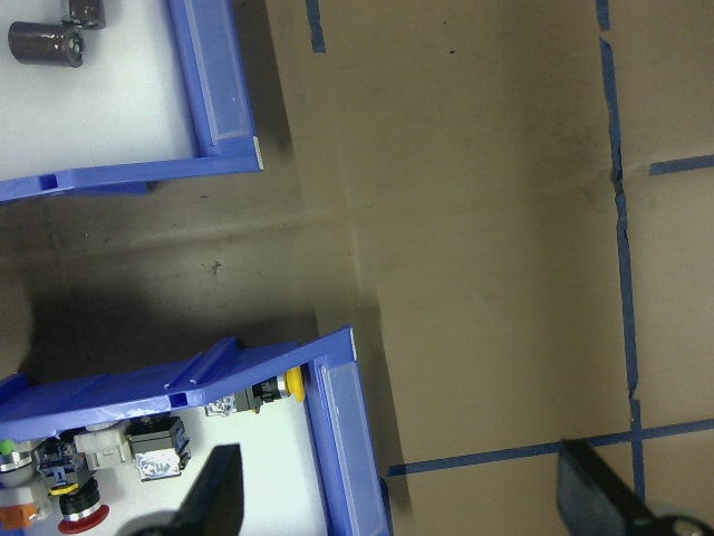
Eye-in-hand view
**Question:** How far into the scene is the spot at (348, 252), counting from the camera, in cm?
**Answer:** About 44.8 centimeters

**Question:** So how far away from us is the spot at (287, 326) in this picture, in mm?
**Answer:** About 455 millimeters

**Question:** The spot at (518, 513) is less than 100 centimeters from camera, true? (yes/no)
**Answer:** Yes

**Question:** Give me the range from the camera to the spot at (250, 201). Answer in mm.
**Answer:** About 440 millimeters

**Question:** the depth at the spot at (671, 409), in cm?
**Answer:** About 47.2 centimeters

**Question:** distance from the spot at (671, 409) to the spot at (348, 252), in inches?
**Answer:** About 12.9 inches

